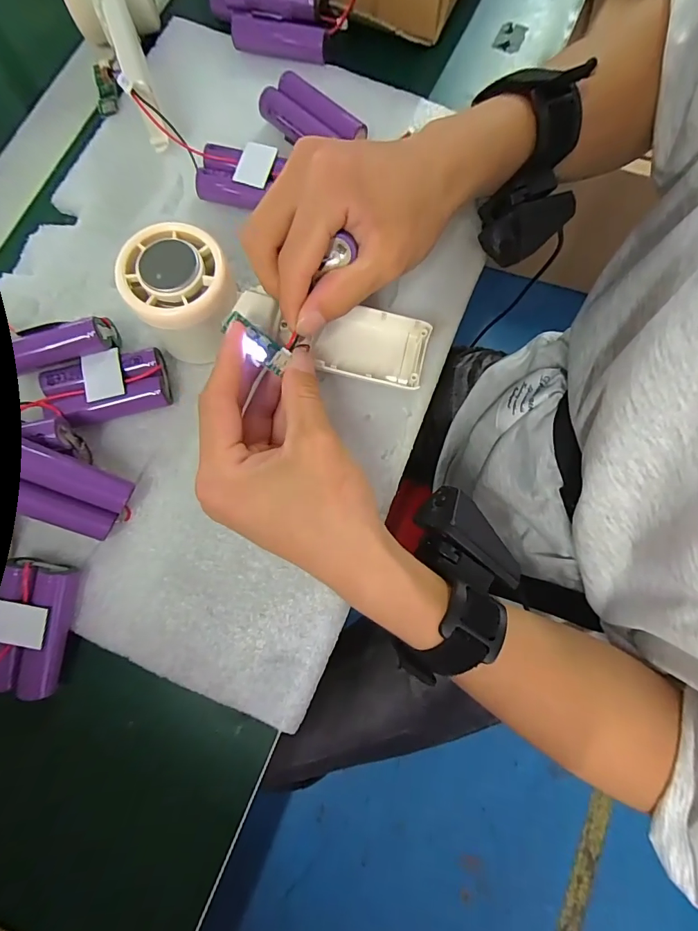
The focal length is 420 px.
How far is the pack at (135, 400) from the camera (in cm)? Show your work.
Edges: (45, 398), (168, 374)
True size ≈ 7.3 cm
Apparent size = √((168 − 45)² + (398 − 374)²) = 125 px
Depth = focal length × true size ÷ apparent size = 420 × 7.3 ÷ 125 = 24.5 cm
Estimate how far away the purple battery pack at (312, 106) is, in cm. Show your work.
Edges: (280, 77), (364, 139)
True size ≈ 7.0 cm
Apparent size = √((364 − 280)² + (139 − 77)²) = 104 px
Depth = focal length × true size ÷ apparent size = 420 × 7.0 ÷ 104 = 28.3 cm
